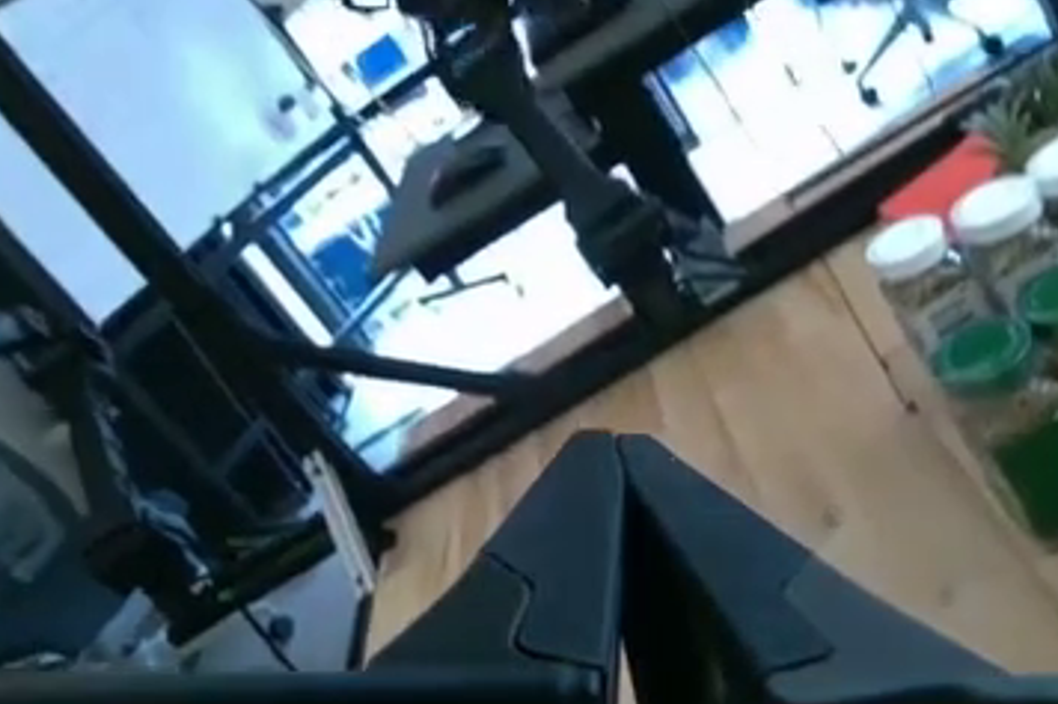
If the spice jar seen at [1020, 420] were pushed directly away from the centre of the photo, which way would it move in the image, left or right?

Right

Would turning the camera left swing it away from or toward the green lid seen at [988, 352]?

Away from

